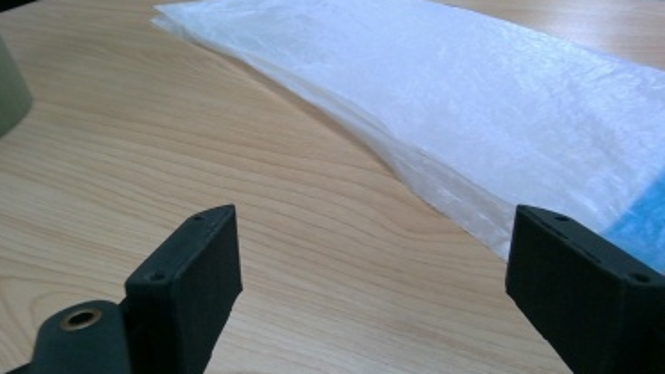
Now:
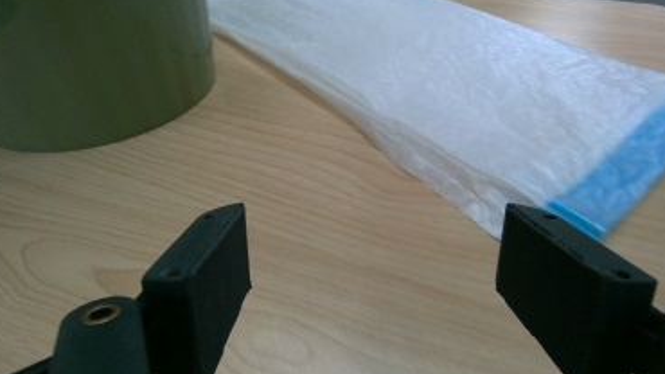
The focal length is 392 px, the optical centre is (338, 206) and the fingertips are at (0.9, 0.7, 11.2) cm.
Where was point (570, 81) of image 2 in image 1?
[605, 94]
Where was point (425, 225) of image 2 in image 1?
[454, 270]
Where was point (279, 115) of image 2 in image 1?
[294, 145]
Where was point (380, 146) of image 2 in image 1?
[401, 178]
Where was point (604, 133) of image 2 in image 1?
[649, 155]
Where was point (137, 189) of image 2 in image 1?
[149, 234]
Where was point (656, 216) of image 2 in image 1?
out of view
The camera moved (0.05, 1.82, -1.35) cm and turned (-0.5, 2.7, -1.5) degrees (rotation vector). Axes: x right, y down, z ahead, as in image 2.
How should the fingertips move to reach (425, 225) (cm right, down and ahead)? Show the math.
Same point in image 1: (454, 270)
Lens distortion: small
Corrected for the turn = (454, 270) rotated by (0.5, -2.7, 1.5) degrees = (432, 268)
Parallax in y = 268 − 225 = 43 px
Pixels from centre = 268 − 206 = 62 px
Depth = (focal length × move down − pixels from centre × move ahead) ÷ parallax = (392 × 1.82 − 62 × (-1.35)) ÷ 43 = (713.44 − (-83.7)) ÷ 43 = 797.14 ÷ 43 = 18.5 cm
Right of the camera = (x − centre x) × depth ÷ focal length = (425 − 338) × 18.5 ÷ 392 = 4.1 cm
Down from the camera = (y − centre y) × depth ÷ focal length = (225 − 206) × 18.5 ÷ 392 = 0.9 cm
Offset = (right, down, depth) − fingertips = (4.1, 0.9, 18.5) − (0.9, 0.7, 11.2) = (3.2, 0.2, 7.3) cm
Between the fingers? no
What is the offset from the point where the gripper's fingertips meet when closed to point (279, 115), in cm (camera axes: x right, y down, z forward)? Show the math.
Same point in image 1: (294, 145)
Lens distortion: small
Corrected for the turn = (294, 145) rotated by (0.5, -2.7, 1.5) degrees = (277, 140)
Parallax in y = 140 − 115 = 25 px
Pixels from centre = 140 − 206 = -66 px
Depth = (focal length × move down − pixels from centre × move ahead) ÷ parallax = (392 × 1.82 − (-66) × (-1.35)) ÷ 25 = (713.44 − 89.1) ÷ 25 = 624.34 ÷ 25 = 25.0 cm
Right of the camera = (x − centre x) × depth ÷ focal length = (279 − 338) × 25.0 ÷ 392 = -3.8 cm
Down from the camera = (y − centre y) × depth ÷ focal length = (115 − 206) × 25.0 ÷ 392 = -5.8 cm
Offset = (right, down, depth) − fingertips = (-3.8, -5.8, 25.0) − (0.9, 0.7, 11.2) = (-4.7, -6.5, 13.8) cm
Between the fingers? no
